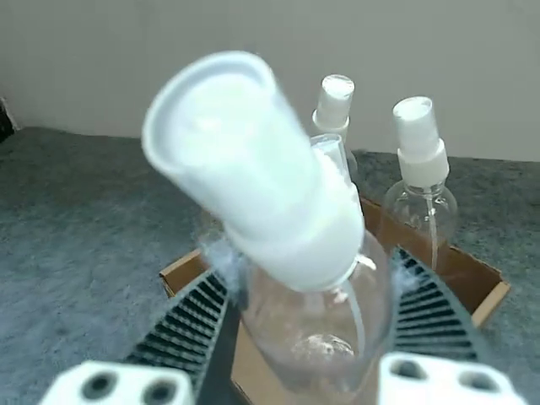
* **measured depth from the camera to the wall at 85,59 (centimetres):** 42
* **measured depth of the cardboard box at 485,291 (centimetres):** 23
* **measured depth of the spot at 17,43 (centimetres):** 43
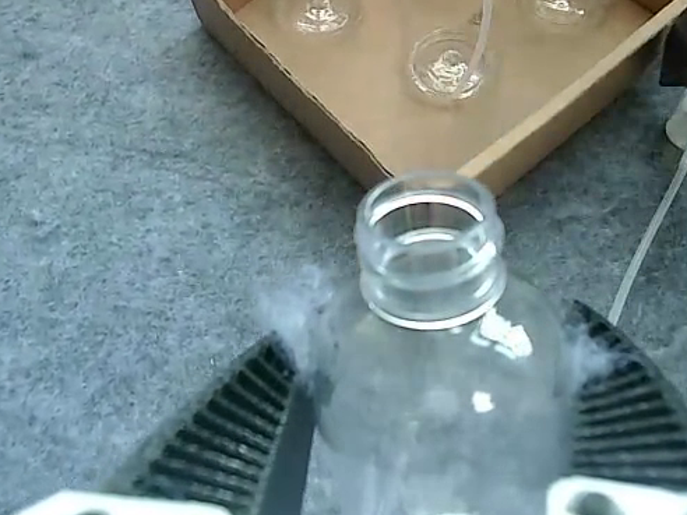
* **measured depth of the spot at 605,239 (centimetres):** 22
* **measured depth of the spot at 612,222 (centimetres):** 23
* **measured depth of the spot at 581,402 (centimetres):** 10
